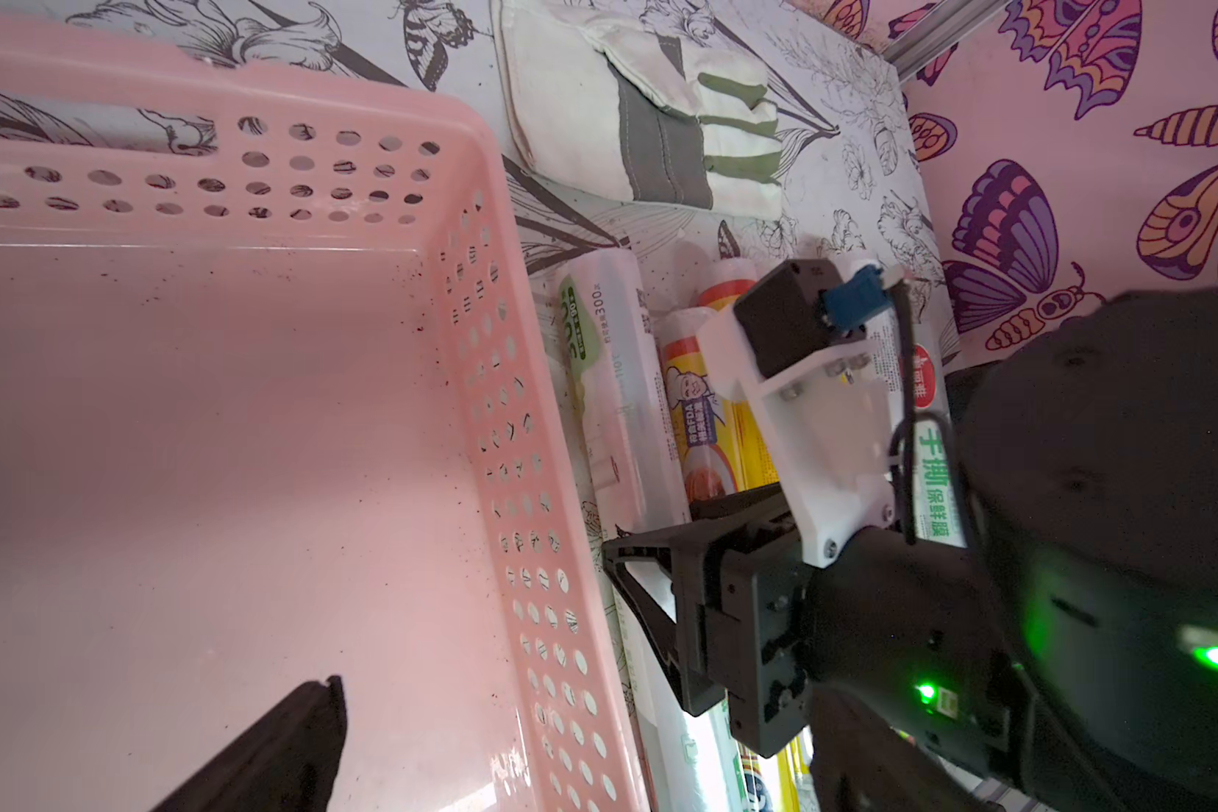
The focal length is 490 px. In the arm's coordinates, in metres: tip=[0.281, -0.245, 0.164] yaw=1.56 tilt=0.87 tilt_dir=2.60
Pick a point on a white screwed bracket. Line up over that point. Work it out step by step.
White screwed bracket: pixel (810, 426)
Where the gripper would land: (407, 632)
Gap right in the picture ≈ 0.094 m
Gap up in the picture ≈ 0.067 m
Picture right, in the arm's axes = (cos(yaw), sin(yaw)) = (cos(1.56), sin(1.56)) = (0.011, 1.000)
Picture up, in the arm's axes = (-sin(yaw), cos(yaw)) = (-1.000, 0.011)
Move = gap right * picture right + gap up * picture up = 0.094 * (0.011, 1.000) + 0.067 * (-1.000, 0.011) = (-0.066, 0.095) m
Target = tip + move = (0.281, -0.245) + (-0.066, 0.095) = (0.215, -0.150) m
Distance to move = sqrt((-0.066)^2 + 0.095^2) = 0.116 m
Lined up before moving (within 0.02 m)? 0.116 >= 0.02, so no
